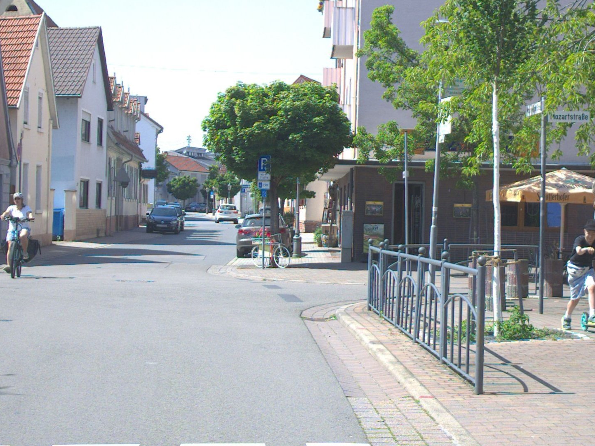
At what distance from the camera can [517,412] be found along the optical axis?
390 inches

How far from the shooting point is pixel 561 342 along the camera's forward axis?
580 inches

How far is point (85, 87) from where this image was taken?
186 feet

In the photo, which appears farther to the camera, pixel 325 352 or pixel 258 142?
pixel 258 142

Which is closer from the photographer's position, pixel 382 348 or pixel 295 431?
pixel 295 431

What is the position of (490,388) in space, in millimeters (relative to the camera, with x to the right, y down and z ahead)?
(1451, 1231, 10619)

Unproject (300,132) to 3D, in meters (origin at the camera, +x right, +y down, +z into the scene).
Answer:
(0.09, -2.38, 37.29)

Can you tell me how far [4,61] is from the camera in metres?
41.0

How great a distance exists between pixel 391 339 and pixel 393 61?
1976 cm

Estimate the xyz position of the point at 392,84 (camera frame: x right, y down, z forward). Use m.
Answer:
(2.72, -3.94, 40.39)

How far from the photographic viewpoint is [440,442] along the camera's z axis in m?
8.74

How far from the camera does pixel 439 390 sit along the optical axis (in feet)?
36.7

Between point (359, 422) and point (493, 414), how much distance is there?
977 millimetres

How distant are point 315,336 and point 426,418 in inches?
278

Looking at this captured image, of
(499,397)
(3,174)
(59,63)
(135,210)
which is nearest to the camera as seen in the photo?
(499,397)

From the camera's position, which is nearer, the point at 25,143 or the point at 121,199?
the point at 25,143

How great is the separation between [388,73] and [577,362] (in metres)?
21.8

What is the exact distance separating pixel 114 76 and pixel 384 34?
98.9 ft

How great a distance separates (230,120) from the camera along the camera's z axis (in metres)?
38.6

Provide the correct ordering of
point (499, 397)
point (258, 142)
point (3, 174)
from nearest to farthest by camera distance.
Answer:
point (499, 397)
point (258, 142)
point (3, 174)

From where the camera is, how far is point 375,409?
1031cm

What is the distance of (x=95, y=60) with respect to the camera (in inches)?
2325

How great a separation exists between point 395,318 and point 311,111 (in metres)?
19.2
